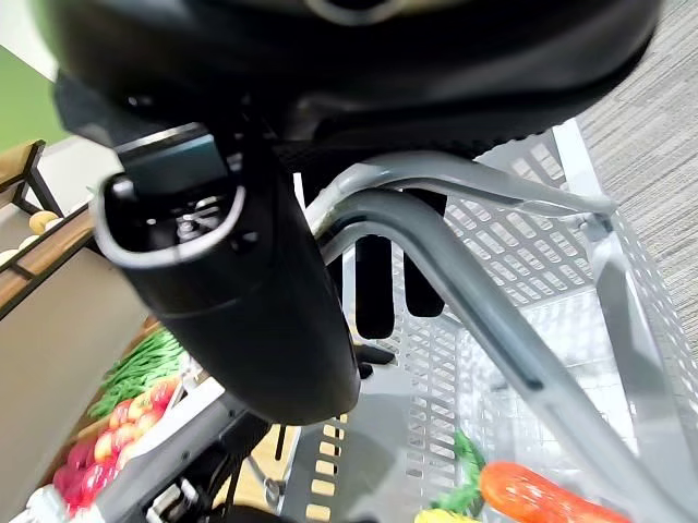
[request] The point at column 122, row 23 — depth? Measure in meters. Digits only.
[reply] 0.039
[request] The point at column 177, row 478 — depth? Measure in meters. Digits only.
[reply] 0.200
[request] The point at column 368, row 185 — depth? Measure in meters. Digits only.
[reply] 0.084
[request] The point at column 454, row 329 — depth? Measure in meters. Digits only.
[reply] 0.434
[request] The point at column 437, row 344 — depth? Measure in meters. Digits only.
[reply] 0.413
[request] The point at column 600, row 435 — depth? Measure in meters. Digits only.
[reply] 0.080
